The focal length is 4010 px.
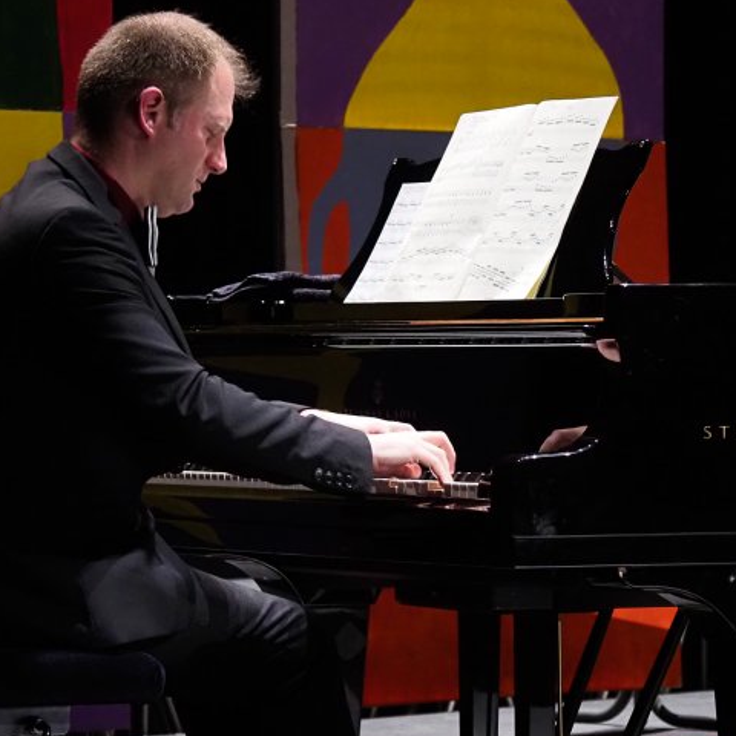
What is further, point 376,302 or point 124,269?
point 376,302

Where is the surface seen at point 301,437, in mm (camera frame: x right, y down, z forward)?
(-89, 93, 5344)

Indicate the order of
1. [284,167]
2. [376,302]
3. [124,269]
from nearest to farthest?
[124,269], [376,302], [284,167]

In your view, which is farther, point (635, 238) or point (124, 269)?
point (635, 238)

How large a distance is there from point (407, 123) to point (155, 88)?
13.5 feet

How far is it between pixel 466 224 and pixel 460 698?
91 cm

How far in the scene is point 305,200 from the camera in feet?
30.4

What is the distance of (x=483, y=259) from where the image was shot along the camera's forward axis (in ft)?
20.9

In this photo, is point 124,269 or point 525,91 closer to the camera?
point 124,269

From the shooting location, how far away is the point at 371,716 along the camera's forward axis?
9576 millimetres

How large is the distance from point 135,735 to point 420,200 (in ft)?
8.47

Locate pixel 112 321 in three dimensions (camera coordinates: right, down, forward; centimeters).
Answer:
(-33, -6, 516)

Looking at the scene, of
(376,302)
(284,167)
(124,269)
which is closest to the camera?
(124,269)

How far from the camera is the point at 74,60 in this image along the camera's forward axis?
8.80 meters

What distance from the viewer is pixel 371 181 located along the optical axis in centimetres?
950

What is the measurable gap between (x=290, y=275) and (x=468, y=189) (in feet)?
1.89

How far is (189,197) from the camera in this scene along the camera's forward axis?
5.67 meters

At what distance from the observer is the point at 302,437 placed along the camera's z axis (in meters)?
5.35

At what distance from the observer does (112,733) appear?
8.99 metres

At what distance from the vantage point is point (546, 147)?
6496 millimetres

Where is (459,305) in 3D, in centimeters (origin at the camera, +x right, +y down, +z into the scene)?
(14, -10, 621)

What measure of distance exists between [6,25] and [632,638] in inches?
96.5

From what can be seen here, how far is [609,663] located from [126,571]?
485 cm
